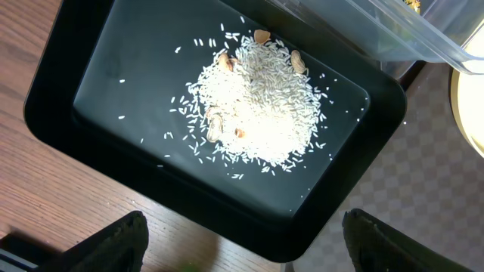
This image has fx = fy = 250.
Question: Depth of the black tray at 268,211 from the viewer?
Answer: approx. 25.6 centimeters

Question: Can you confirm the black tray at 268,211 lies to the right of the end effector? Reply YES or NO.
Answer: YES

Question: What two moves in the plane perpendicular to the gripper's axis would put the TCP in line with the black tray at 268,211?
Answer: 2.6 centimeters right, 11.0 centimeters down

